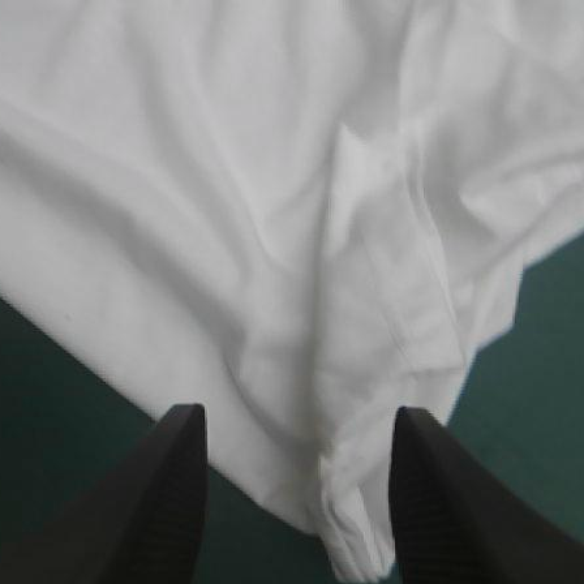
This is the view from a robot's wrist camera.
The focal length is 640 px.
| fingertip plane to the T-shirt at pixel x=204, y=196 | 17.0 cm. |
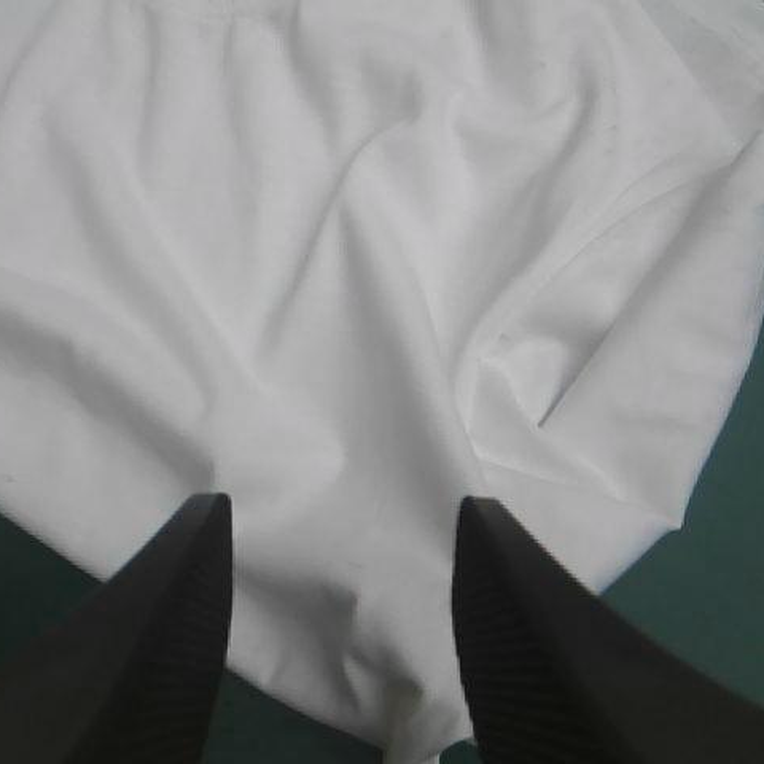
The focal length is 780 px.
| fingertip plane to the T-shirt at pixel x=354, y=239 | 18.1 cm. |
